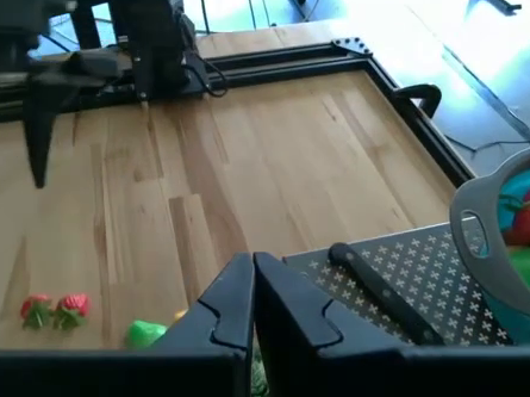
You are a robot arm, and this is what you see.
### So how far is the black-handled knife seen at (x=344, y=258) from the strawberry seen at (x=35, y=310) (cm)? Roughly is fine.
Roughly 33 centimeters

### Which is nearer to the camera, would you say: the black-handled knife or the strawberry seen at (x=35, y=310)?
The black-handled knife

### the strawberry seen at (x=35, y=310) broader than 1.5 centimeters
Yes

